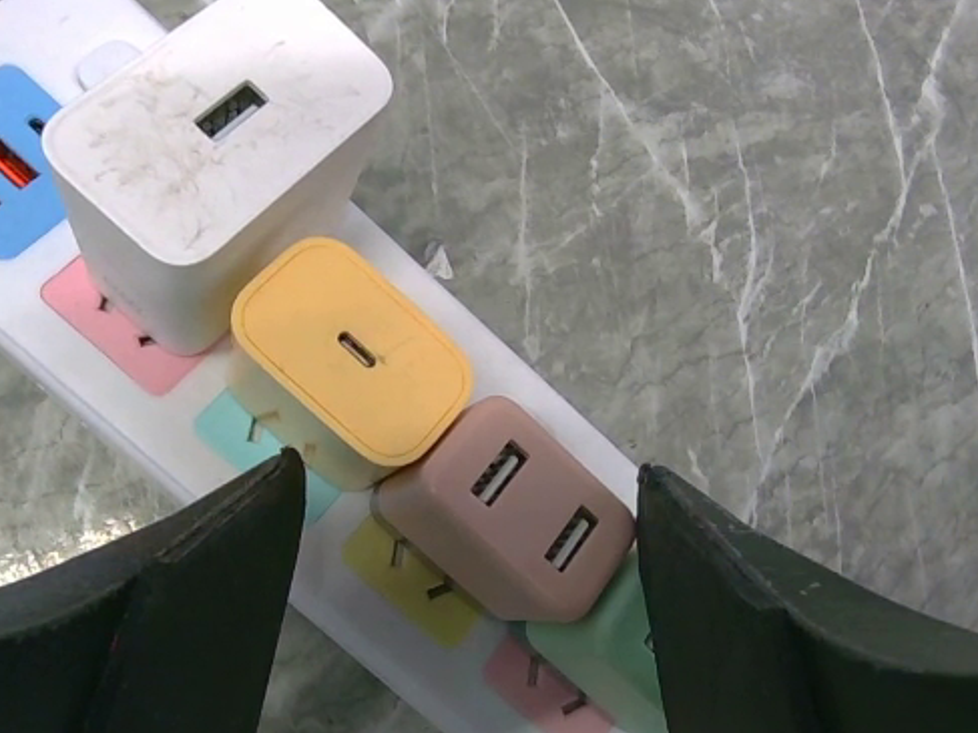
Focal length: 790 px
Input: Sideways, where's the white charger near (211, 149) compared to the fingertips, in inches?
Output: Left by 1.6 in.
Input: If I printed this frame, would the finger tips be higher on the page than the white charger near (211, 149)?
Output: No.
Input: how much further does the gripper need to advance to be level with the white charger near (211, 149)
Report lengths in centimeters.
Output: About 2.7 cm.
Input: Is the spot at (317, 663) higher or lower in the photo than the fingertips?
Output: Lower.
